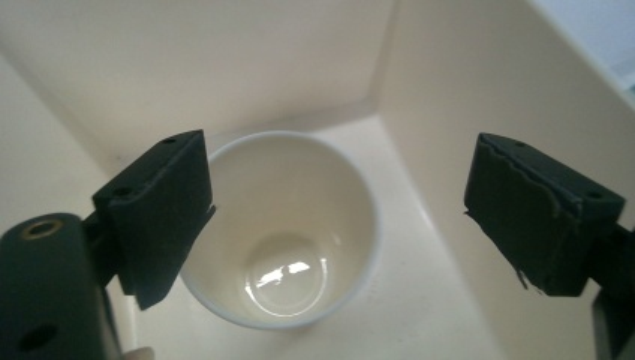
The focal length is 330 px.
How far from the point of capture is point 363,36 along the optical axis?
221 millimetres

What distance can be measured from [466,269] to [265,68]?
7.30 inches

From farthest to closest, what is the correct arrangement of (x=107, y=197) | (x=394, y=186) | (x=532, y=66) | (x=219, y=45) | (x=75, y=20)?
1. (x=394, y=186)
2. (x=219, y=45)
3. (x=75, y=20)
4. (x=532, y=66)
5. (x=107, y=197)

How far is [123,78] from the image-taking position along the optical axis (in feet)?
0.632

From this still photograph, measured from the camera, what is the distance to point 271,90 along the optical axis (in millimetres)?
236

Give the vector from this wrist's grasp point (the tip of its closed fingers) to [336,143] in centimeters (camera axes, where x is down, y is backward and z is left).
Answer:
(-2.4, -14.6, -1.0)

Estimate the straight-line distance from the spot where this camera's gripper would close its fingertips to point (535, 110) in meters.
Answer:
0.100

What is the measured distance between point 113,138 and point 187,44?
9.0 centimetres

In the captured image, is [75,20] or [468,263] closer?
[75,20]

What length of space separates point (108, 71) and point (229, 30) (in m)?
0.073

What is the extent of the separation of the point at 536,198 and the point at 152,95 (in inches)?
8.44

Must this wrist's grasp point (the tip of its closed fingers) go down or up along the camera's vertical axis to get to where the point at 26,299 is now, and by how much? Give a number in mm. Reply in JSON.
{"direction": "down", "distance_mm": 23}

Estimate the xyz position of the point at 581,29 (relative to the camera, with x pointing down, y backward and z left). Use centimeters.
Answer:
(-15.9, -34.1, -27.9)

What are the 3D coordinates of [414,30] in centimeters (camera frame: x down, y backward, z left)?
(-9.2, -19.9, -5.9)

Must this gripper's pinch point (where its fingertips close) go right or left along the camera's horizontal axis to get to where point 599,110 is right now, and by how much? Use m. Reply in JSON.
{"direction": "right", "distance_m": 0.099}

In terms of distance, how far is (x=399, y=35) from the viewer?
0.214m

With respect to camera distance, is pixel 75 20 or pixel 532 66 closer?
pixel 532 66

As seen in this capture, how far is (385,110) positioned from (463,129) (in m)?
0.082

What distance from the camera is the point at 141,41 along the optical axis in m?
0.178

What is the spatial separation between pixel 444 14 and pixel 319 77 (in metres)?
0.096

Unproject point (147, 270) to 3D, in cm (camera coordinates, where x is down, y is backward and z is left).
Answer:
(2.1, -7.4, 3.9)

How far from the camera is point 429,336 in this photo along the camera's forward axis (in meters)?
0.194

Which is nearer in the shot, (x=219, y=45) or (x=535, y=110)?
(x=535, y=110)

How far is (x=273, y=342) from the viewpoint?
0.612 feet

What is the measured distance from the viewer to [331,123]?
26.1 cm

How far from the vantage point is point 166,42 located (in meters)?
0.184

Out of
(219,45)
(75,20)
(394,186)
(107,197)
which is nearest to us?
(107,197)
